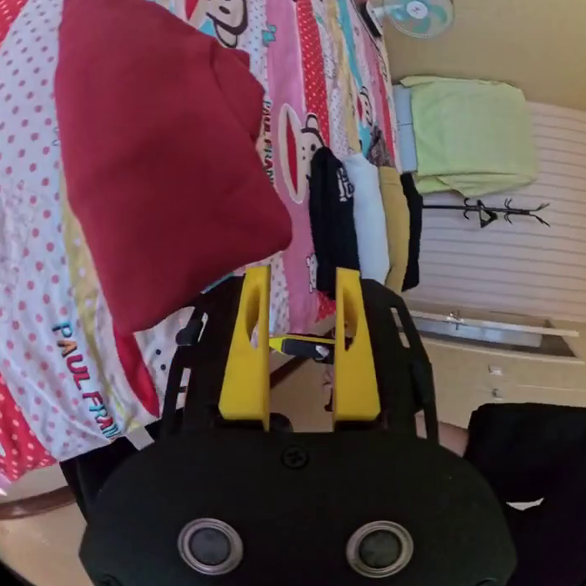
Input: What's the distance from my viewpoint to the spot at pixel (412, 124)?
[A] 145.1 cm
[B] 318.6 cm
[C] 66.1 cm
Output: A
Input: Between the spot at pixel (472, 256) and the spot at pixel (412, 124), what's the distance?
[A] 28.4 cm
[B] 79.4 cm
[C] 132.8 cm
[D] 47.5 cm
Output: C
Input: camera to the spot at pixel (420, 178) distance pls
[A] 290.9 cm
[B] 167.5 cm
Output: B
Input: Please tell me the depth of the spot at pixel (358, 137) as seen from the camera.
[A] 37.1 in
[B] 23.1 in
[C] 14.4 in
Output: B
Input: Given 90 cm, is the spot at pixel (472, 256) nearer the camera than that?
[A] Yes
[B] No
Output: B
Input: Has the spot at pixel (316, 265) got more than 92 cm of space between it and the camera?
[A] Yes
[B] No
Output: B
